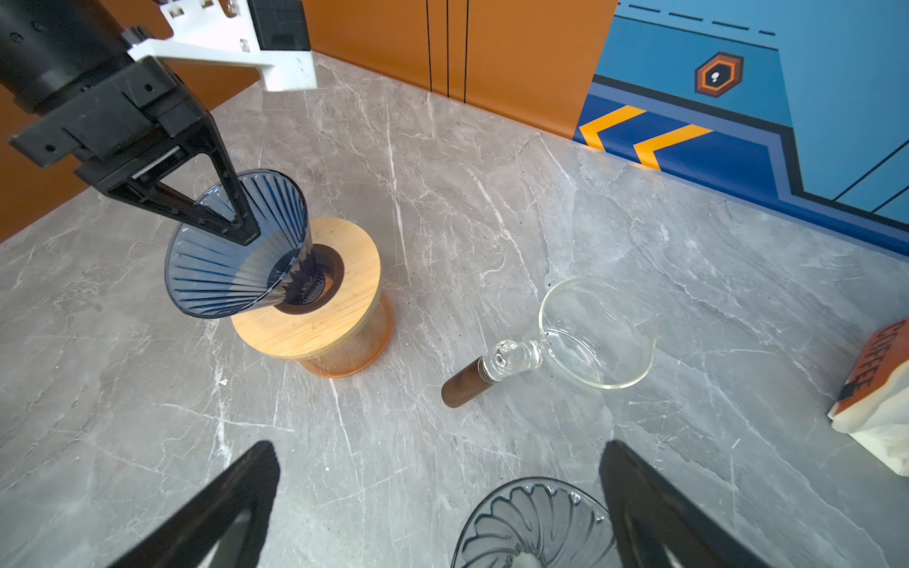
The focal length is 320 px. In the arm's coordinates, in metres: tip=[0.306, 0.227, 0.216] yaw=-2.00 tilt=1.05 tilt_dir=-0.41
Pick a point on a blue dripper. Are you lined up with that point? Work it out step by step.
Blue dripper: pixel (211, 280)
Where the gripper would land if lowered vertically: (450, 484)
Gap right in the image ≈ -0.161 m
Gap up in the image ≈ 0.110 m
Image right, in the arm's axes = (cos(yaw), sin(yaw)) = (cos(-2.00), sin(-2.00)) = (-0.416, -0.909)
Image up, in the arm's axes = (-sin(yaw), cos(yaw)) = (0.909, -0.416)
Move = gap right · image right + gap up · image up = -0.161 · (-0.416, -0.909) + 0.110 · (0.909, -0.416) = (0.167, 0.101) m
New position = tip + move = (0.306, 0.227) + (0.167, 0.101) = (0.473, 0.328) m
Length of the move = √(0.167² + 0.101²) = 0.195 m
Lined up (within 0.02 m)? 0.195 ≥ 0.02, so no
